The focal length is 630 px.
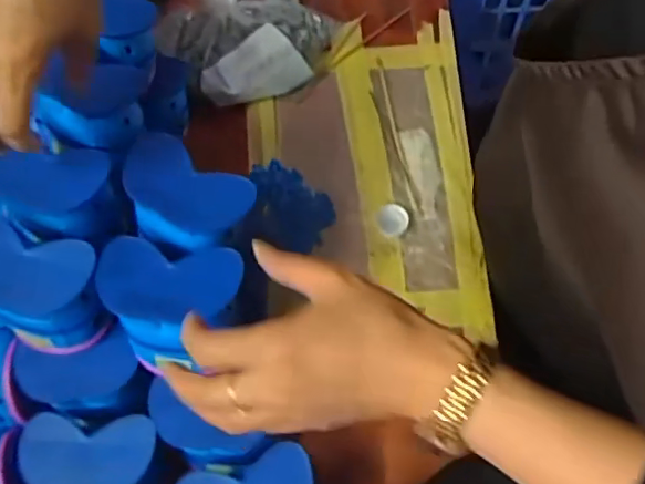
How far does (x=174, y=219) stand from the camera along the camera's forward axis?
442mm

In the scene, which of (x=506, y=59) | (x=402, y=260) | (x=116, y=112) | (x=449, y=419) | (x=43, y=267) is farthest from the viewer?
(x=506, y=59)

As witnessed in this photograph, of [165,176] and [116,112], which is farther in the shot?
[116,112]

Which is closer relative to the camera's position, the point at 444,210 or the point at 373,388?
the point at 373,388

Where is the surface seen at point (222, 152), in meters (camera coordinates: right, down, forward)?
(-0.105, -0.095, 0.668)

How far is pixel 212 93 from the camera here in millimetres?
639

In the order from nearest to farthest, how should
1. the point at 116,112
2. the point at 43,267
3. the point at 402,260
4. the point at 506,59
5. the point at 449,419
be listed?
1. the point at 449,419
2. the point at 43,267
3. the point at 116,112
4. the point at 402,260
5. the point at 506,59

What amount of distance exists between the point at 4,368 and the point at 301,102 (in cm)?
37.7

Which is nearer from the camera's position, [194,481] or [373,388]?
[373,388]

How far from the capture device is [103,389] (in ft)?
1.623

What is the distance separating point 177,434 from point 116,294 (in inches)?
4.92

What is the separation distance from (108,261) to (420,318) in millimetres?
228

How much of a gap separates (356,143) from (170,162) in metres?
0.232

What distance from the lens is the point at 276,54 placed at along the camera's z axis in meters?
0.631

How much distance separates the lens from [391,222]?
595 millimetres

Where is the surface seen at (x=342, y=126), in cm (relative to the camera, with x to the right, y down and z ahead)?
(2.1, -12.2, 66.6)

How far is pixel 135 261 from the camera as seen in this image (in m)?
0.433

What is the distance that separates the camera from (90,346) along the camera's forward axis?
0.496 metres

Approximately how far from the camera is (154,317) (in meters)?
0.416

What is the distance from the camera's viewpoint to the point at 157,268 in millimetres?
430

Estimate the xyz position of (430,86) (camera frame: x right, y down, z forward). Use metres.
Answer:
(0.114, -0.163, 0.658)

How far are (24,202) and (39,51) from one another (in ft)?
0.487

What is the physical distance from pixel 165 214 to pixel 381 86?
0.316m
